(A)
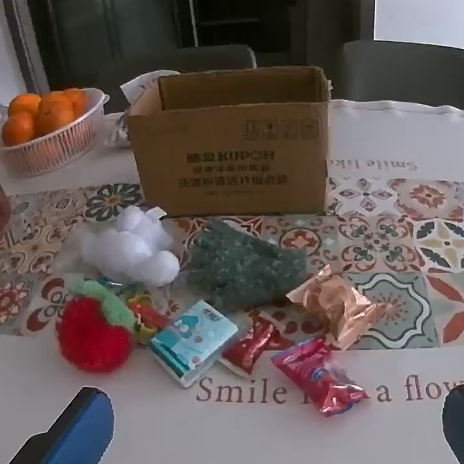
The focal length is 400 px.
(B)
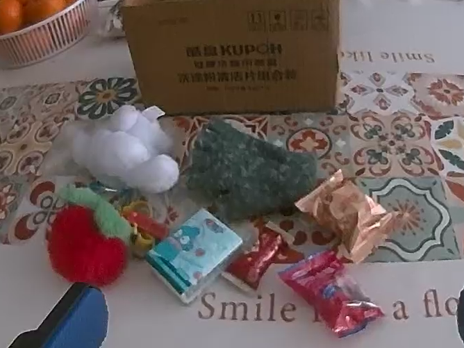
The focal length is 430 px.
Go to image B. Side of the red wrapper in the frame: right.
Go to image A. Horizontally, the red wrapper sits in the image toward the right.
